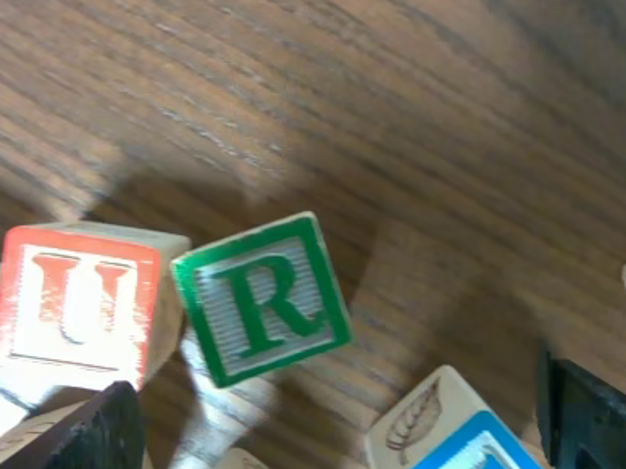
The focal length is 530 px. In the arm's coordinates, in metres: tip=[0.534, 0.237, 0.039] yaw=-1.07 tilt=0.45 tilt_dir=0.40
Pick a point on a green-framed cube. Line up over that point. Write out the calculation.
Green-framed cube: at (257, 282)
Where the gripper would land: (320, 361)
Offset right in the image ~ -0.014 m
Offset up in the image ~ 0.024 m
Image right, in the arm's axes = (cos(yaw), sin(yaw)) = (cos(-1.07), sin(-1.07)) = (0.480, -0.877)
Image up, in the arm's axes = (-sin(yaw), cos(yaw)) = (0.877, 0.480)
Move = offset right * image right + offset up * image up = -0.014 * (0.480, -0.877) + 0.024 * (0.877, 0.480) = (0.014, 0.024) m
Target = tip + move = (0.534, 0.237) + (0.014, 0.024) = (0.548, 0.261) m
Length of the move = sqrt(0.014**2 + 0.024**2) = 0.028 m
Lined up already (within 0.02 m)? 0.028 >= 0.02, so no
